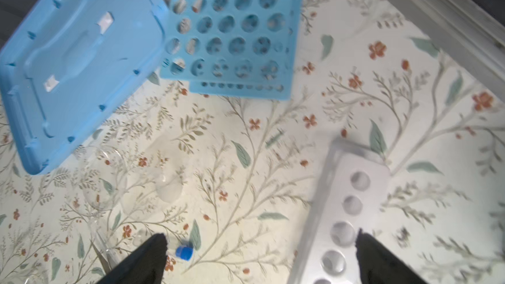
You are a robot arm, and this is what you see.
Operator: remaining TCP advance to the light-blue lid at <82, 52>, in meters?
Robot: 0.271 m
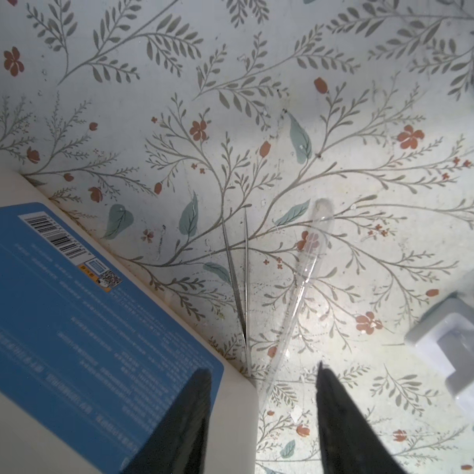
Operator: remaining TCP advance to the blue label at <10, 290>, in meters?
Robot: 0.048 m
